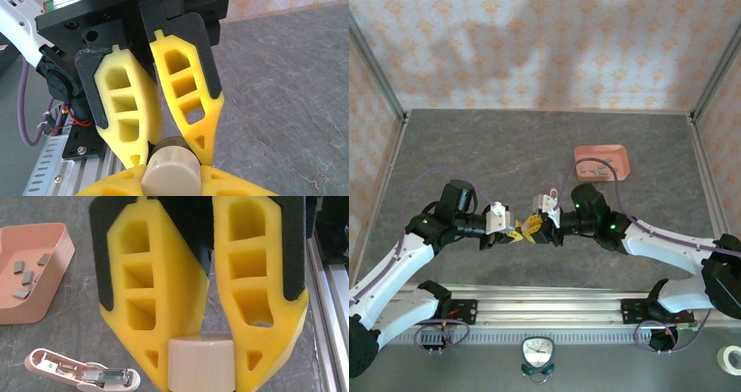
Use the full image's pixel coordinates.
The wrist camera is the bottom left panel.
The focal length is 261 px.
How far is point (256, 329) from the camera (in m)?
0.075
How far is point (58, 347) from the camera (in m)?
0.340
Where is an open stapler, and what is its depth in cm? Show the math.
Position in the image: (83, 371)
Edge pixels: (78, 389), (84, 363)
Apparent size = √((84 − 78)² + (389 − 363)²) = 27 px
True size ≈ 2.9 cm
Depth = focal length × true size ÷ apparent size = 261 × 2.9 ÷ 27 = 28.0 cm
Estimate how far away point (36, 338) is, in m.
0.352
